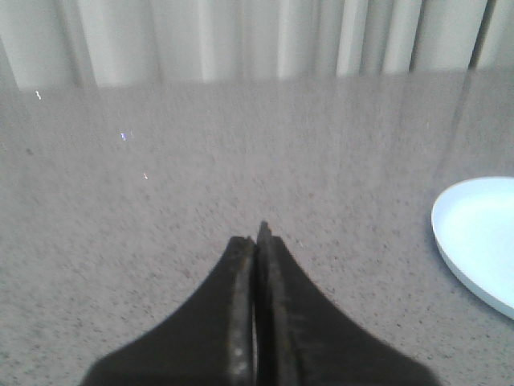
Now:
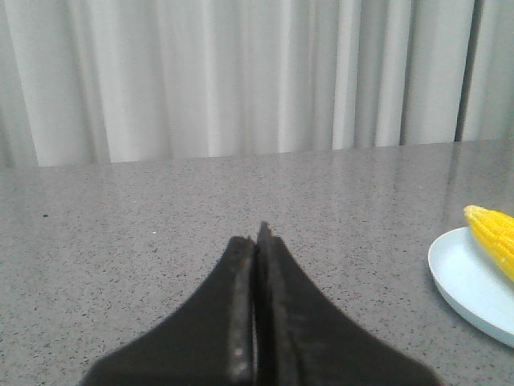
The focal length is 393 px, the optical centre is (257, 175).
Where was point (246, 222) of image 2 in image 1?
[242, 165]
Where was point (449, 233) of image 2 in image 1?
[456, 187]
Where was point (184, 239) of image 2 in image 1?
[177, 184]
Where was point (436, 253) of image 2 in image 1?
[440, 209]
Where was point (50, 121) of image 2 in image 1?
[25, 40]
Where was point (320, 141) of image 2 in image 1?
[323, 66]
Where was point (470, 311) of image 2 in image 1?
[471, 280]
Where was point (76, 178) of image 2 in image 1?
[59, 105]
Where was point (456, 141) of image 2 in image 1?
[470, 69]
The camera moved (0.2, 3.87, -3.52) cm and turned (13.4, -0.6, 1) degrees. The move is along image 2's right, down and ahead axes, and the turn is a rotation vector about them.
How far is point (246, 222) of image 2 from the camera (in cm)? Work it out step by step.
Match in image 1: (242, 165)
Lens distortion: small
Corrected for the turn = (242, 165) rotated by (-13.4, 0.6, -1) degrees = (246, 258)
Parallax in y = 258 - 222 = 36 px
Pixels from centre = 258 - 175 = 83 px
Depth = (focal length * move down - pixels from centre * move ahead) / parallax = (393 * 3.87 - 83 * (-3.52)) / 36 = (1520.91 - (-292.16)) / 36 = 1813.07 / 36 = 50.4 cm
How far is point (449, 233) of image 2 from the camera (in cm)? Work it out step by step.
Match in image 1: (456, 187)
Lens distortion: small
Corrected for the turn = (456, 187) rotated by (-13.4, 0.6, -1) degrees = (469, 278)
Parallax in y = 278 - 233 = 45 px
Pixels from centre = 278 - 175 = 103 px
Depth = (focal length * move down - pixels from centre * move ahead) / parallax = (393 * 3.87 - 103 * (-3.52)) / 45 = (1520.91 - (-362.56)) / 45 = 1883.47 / 45 = 41.9 cm
